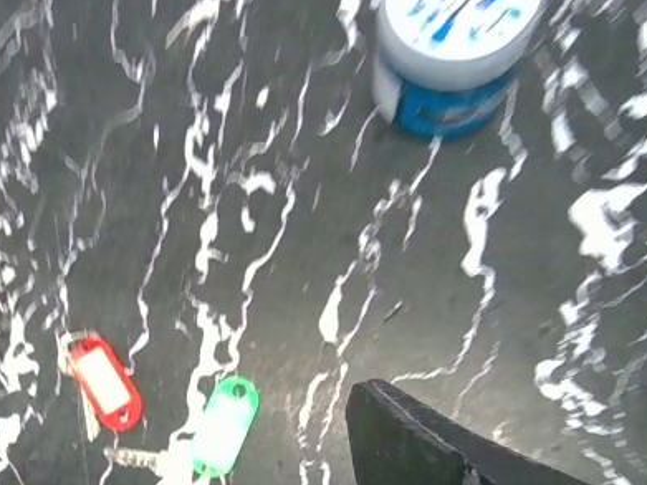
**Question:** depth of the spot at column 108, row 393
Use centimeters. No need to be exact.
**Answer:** 33 cm.

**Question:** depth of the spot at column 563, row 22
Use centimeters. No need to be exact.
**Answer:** 39 cm.

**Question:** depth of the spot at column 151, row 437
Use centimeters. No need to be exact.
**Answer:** 33 cm.

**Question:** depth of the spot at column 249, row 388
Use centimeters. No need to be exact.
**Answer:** 33 cm.

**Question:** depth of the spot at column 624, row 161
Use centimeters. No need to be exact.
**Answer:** 37 cm.

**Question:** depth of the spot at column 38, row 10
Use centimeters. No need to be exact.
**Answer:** 40 cm.

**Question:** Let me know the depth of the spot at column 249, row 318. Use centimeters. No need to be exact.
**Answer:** 35 cm.

